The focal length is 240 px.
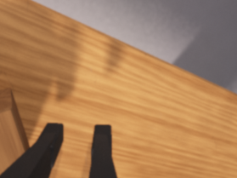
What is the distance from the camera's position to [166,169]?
7.80 inches

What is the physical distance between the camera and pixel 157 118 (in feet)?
0.598

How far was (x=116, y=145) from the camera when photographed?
17.2 centimetres

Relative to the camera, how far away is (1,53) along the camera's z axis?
4.91 inches

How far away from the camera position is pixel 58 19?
0.133 m

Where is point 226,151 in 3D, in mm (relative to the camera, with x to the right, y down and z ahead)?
(98, 57, 226)

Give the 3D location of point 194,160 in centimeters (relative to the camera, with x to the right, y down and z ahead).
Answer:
(6.5, 6.0, 21.0)

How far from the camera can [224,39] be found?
4.420 feet

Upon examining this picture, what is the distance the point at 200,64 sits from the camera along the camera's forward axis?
1.316m

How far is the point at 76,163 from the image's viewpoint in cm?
16.2

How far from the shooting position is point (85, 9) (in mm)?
968

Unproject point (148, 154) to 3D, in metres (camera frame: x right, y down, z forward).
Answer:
(0.022, 0.050, 0.187)
